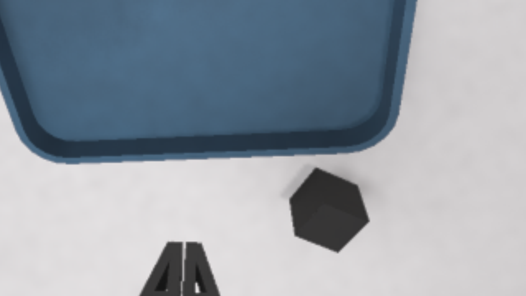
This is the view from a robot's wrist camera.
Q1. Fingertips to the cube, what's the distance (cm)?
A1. 15.1

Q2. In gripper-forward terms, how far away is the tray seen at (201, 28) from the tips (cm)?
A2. 13.1

